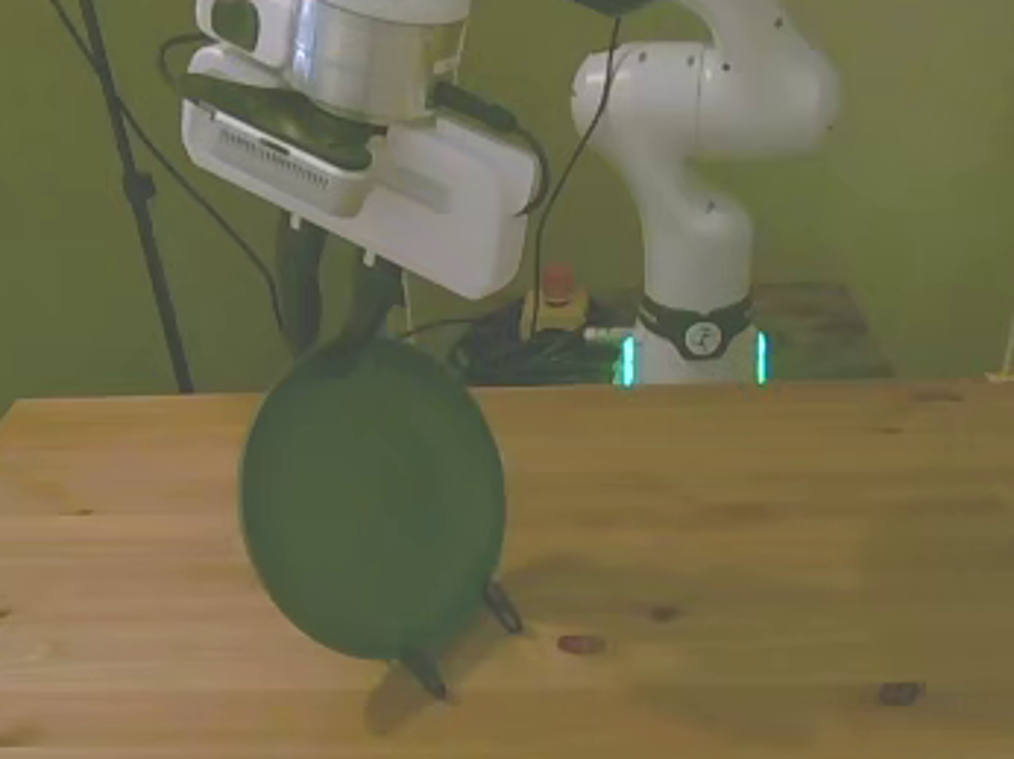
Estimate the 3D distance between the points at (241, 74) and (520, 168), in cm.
15.6
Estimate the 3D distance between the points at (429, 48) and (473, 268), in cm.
10.6
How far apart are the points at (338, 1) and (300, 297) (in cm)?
18.7
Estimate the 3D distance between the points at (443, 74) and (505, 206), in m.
0.069
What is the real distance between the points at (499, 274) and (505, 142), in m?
0.067
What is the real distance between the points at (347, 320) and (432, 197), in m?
0.103
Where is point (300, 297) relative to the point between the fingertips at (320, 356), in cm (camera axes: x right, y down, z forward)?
-0.7, -3.1, -2.5
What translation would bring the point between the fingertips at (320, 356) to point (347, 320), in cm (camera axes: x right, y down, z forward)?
2.2, -1.6, -3.8
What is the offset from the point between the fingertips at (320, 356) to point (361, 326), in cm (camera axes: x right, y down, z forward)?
3.0, -1.2, -4.1
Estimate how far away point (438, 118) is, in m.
0.557
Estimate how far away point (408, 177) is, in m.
0.568
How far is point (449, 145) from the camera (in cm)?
54.6
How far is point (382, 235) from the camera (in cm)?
58.9
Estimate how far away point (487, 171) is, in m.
0.543
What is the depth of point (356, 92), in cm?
53.1
